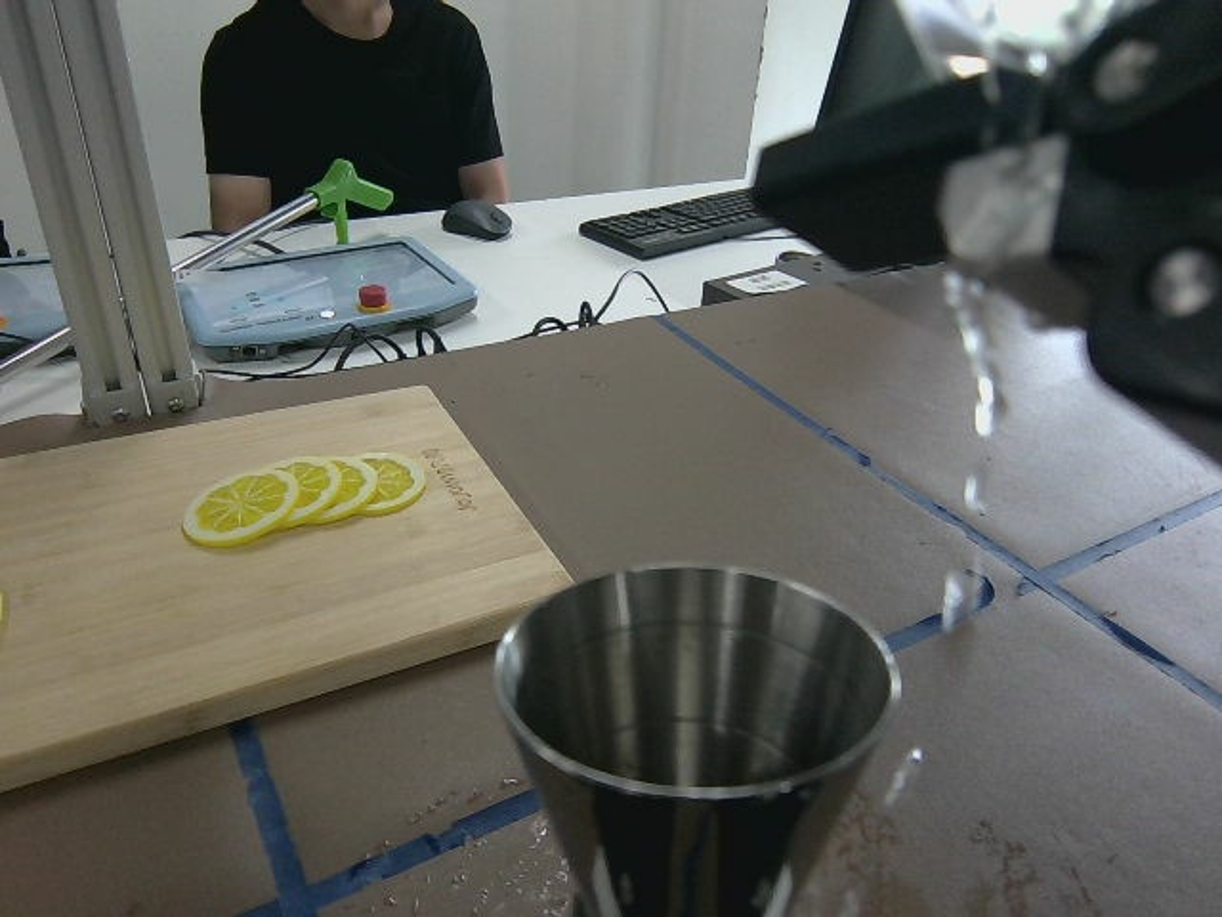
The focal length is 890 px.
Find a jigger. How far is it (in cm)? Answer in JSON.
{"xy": [697, 711], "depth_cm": 15.5}
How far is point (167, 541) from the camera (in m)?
0.444
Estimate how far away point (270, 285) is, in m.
0.986
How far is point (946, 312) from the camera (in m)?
0.818
